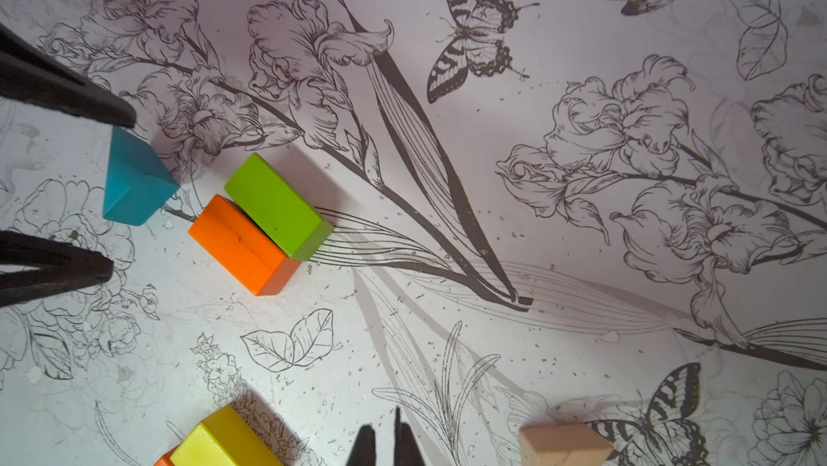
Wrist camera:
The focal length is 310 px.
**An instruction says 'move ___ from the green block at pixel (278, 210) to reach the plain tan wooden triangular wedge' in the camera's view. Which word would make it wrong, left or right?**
Left

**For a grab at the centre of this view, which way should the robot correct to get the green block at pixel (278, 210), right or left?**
Left

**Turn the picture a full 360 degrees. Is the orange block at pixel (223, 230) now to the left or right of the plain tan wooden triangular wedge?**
Left

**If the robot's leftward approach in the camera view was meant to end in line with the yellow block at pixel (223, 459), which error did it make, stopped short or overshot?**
Stopped short

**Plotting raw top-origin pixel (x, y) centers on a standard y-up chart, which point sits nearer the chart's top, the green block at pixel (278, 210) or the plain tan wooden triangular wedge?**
The plain tan wooden triangular wedge

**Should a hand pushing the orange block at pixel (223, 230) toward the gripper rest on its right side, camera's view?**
No

